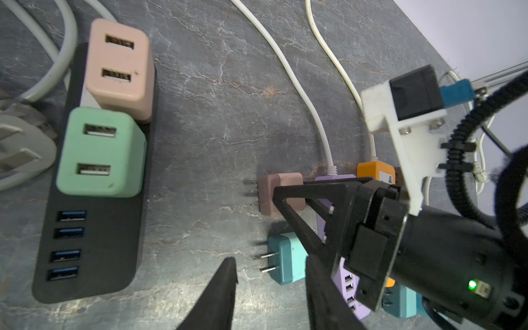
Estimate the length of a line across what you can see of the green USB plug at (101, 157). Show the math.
True span ≈ 4.0 cm
Endpoints: (97, 196), (107, 110)
Span in the image = √((107 − 97)² + (196 − 110)²) = 87 px
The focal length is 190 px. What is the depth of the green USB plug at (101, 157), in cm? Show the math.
Depth = focal length × true span ÷ span in the image = 190 × 4.0 ÷ 87 = 8.7 cm
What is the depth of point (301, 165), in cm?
24.4
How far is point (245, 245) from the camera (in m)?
0.196
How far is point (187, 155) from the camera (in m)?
0.180
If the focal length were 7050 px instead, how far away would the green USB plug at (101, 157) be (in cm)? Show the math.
Depth = focal length × true span ÷ span in the image = 7050 × 4.0 ÷ 87 = 324.1 cm
